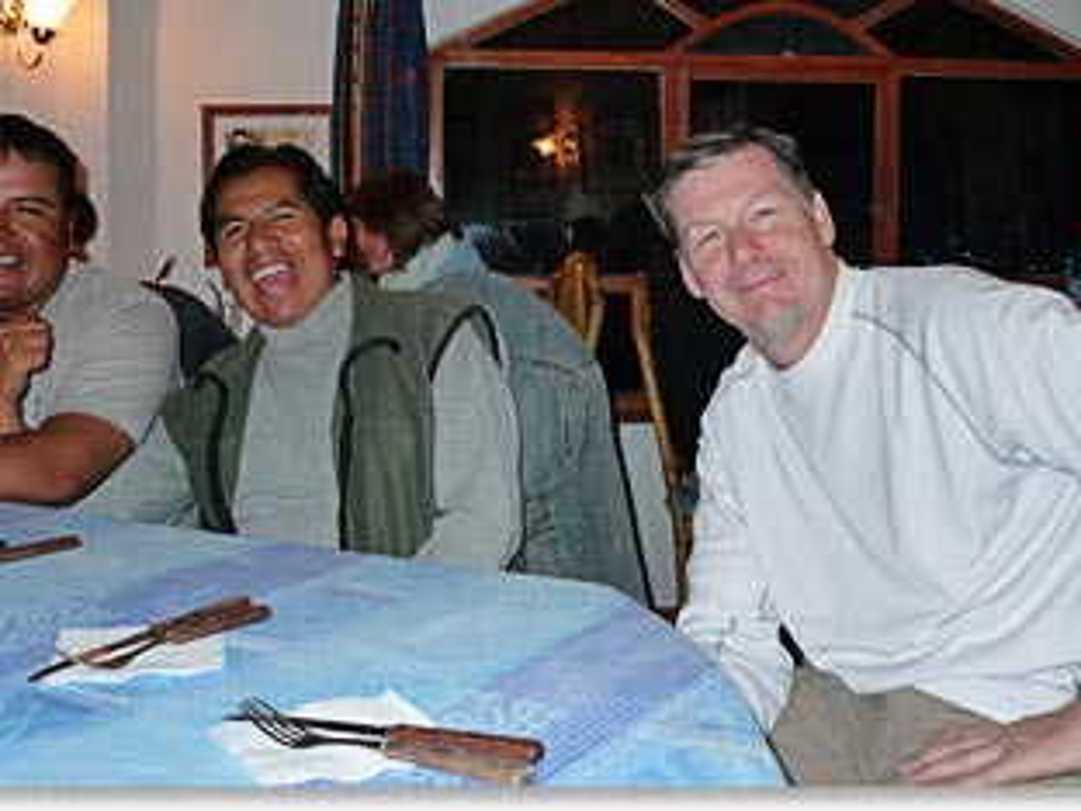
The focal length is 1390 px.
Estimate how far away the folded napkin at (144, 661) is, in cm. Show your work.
Opposite edges: (51, 656), (226, 652)
Physical size ≈ 10.6 cm
Size in the image = √((226 − 51)² + (656 − 652)²) = 175 px
Depth = focal length × physical size ÷ size in the image = 1390 × 10.6 ÷ 175 = 84.2 cm
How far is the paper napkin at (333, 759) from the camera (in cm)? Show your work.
Opposite edges: (226, 750), (432, 720)
Physical size ≈ 10.5 cm
Size in the image = √((432 − 226)² + (750 − 720)²) = 208 px
Depth = focal length × physical size ÷ size in the image = 1390 × 10.5 ÷ 208 = 70.2 cm
